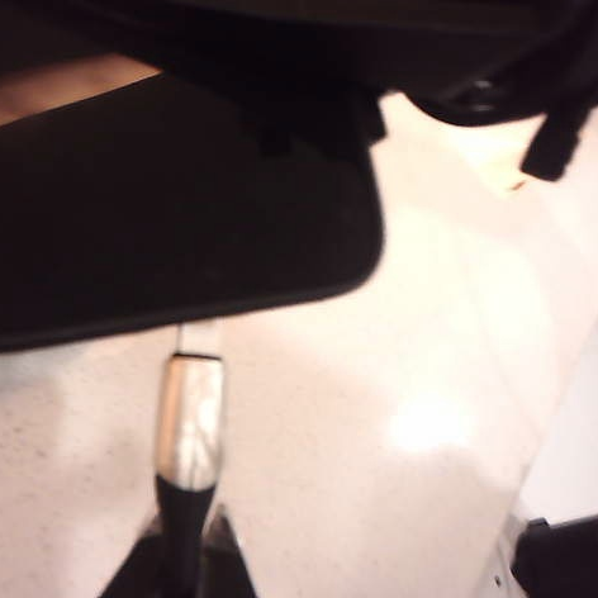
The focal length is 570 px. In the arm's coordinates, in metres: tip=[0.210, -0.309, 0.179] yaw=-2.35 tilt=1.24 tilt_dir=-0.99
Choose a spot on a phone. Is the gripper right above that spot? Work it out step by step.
Phone: pixel (123, 218)
Spot straight below the gripper: below the image
Offset right in the image ≈ -0.030 m
Offset up in the image ≈ 0.028 m
Image right, in the arm's axes = (cos(yaw), sin(yaw)) = (cos(-2.35), sin(-2.35)) = (-0.703, -0.711)
Image up, in the arm's axes = (-sin(yaw), cos(yaw)) = (0.711, -0.703)
Move = offset right × image right + offset up × image up = -0.030 × (-0.703, -0.711) + 0.028 × (0.711, -0.703) = (0.041, 0.002) m
Target = tip + move = (0.210, -0.309) + (0.041, 0.002) = (0.251, -0.307) m
Distance to move = √(0.041² + 0.002²) = 0.041 m
Lined up (within 0.02 m)? 0.041 ≥ 0.02, so no
